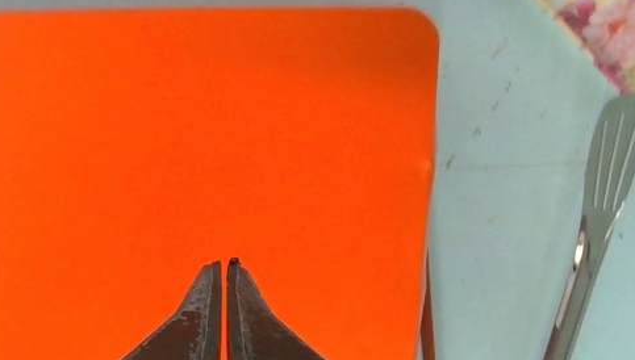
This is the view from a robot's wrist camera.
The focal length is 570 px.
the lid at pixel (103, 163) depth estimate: 24.5 centimetres
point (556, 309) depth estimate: 30.8 centimetres
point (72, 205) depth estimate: 24.6 centimetres
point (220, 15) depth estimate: 24.2 centimetres
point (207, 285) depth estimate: 12.2 centimetres
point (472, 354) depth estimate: 30.8 centimetres
